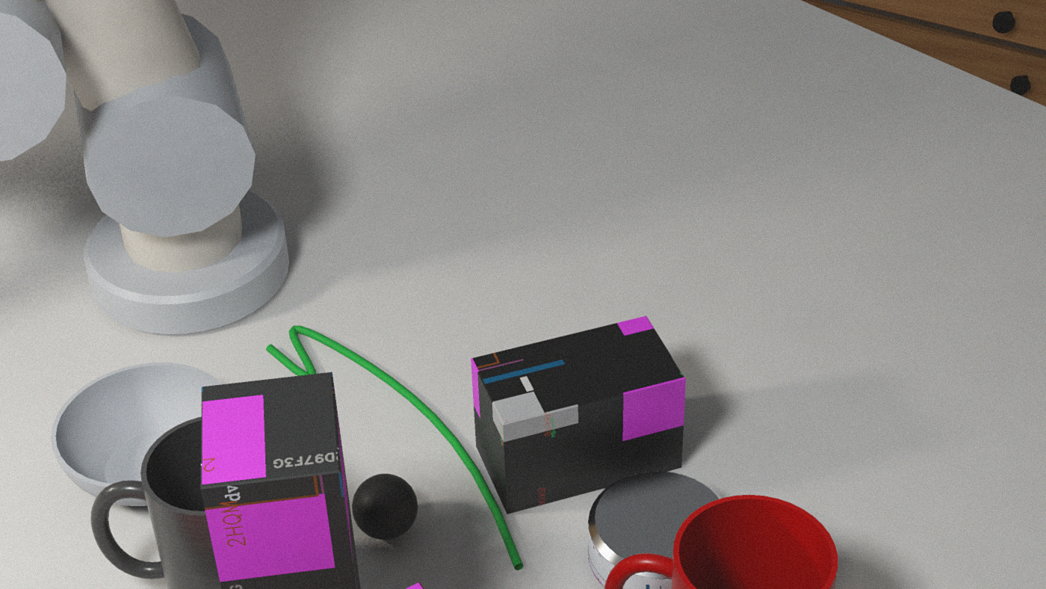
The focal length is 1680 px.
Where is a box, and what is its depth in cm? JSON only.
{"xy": [577, 412], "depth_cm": 100.3}
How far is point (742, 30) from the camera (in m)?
1.478
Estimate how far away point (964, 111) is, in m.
1.370
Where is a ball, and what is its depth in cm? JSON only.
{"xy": [385, 506], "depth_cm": 99.8}
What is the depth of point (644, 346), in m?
1.038
